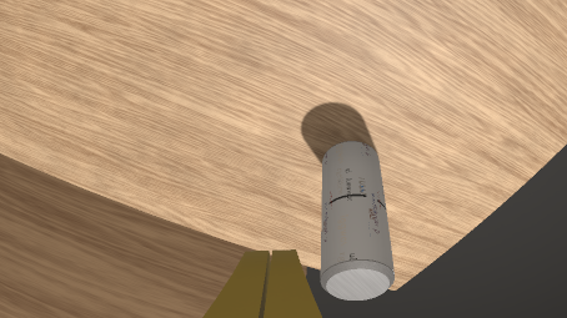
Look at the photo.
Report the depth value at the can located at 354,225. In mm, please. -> About 265 mm from the camera.
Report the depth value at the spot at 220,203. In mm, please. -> About 412 mm from the camera.
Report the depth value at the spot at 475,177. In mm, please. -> About 357 mm from the camera.
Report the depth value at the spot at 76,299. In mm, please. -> About 612 mm from the camera.
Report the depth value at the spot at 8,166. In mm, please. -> About 721 mm from the camera.
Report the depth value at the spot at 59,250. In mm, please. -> About 661 mm from the camera.
